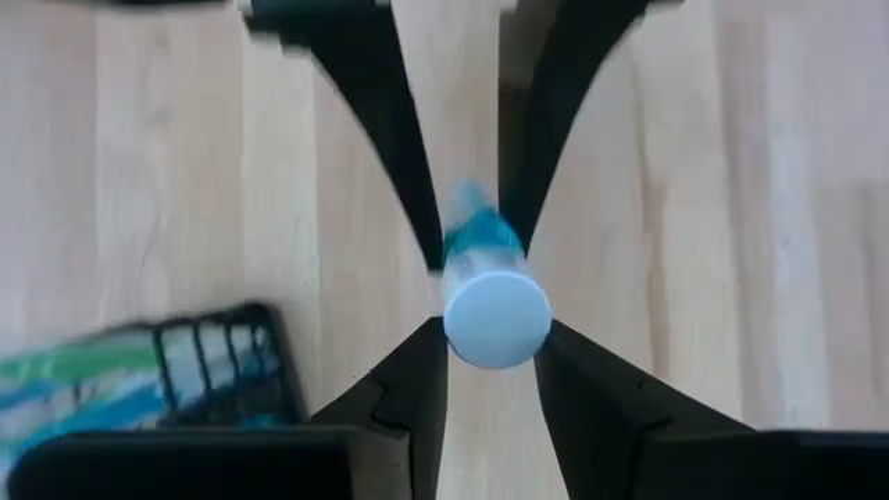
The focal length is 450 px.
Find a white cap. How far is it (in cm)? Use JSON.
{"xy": [497, 313], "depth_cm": 9.5}
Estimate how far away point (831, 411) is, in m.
0.245
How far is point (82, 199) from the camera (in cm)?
26.2
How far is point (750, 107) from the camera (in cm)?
24.5
